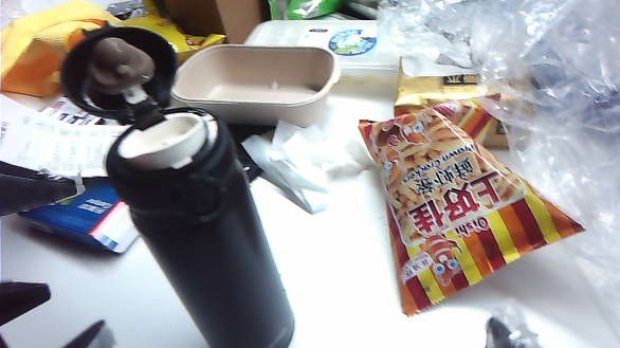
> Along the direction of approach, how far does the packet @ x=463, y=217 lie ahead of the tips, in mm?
225 millimetres
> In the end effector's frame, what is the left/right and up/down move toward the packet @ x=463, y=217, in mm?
right: 97 millimetres / down: 169 millimetres
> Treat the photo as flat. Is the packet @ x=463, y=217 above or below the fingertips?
above
